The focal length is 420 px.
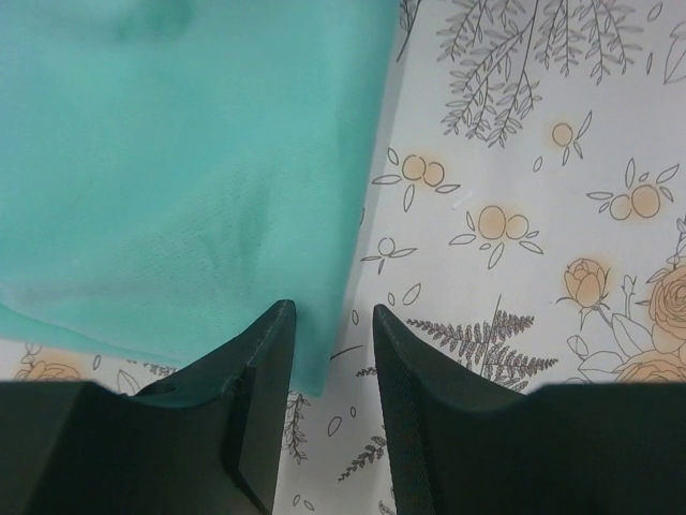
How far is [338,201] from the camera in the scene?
0.156 metres

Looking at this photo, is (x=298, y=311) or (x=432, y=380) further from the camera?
(x=298, y=311)

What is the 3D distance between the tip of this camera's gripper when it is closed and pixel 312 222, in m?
0.034

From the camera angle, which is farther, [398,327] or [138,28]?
[138,28]

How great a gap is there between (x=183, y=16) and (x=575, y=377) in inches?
7.97

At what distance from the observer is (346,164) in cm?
15.5

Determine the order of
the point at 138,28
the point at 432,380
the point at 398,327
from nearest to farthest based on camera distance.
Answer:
1. the point at 432,380
2. the point at 398,327
3. the point at 138,28

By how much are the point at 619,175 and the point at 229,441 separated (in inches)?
6.66

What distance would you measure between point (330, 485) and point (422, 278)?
0.090 metres

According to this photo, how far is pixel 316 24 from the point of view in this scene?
0.497 ft

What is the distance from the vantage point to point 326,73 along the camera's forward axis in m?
0.152

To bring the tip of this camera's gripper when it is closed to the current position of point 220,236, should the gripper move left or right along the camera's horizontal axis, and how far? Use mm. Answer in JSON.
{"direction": "left", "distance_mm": 41}

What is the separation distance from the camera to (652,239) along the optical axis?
0.162 meters

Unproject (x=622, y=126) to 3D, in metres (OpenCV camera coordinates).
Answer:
(0.110, -0.052, 0.159)

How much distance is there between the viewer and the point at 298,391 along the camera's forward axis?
16.3cm

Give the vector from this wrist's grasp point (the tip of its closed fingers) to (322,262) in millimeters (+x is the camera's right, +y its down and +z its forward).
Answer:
(-3, -18, 9)

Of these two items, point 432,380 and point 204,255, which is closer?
point 432,380

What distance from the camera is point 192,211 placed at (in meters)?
0.153

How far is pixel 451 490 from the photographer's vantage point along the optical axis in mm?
60

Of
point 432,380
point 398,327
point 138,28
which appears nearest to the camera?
point 432,380

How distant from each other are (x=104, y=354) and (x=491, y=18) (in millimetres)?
195

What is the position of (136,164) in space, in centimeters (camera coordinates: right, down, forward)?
(-7.3, -3.5, 15.3)

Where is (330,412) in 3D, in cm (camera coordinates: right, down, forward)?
(-0.2, 5.9, 16.4)

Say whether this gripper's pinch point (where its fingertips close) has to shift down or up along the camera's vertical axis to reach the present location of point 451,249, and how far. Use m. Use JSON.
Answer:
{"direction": "up", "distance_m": 0.023}

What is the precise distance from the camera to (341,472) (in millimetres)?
165

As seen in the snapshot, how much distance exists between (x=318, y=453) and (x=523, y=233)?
11.7cm

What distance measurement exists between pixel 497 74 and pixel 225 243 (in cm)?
12.0
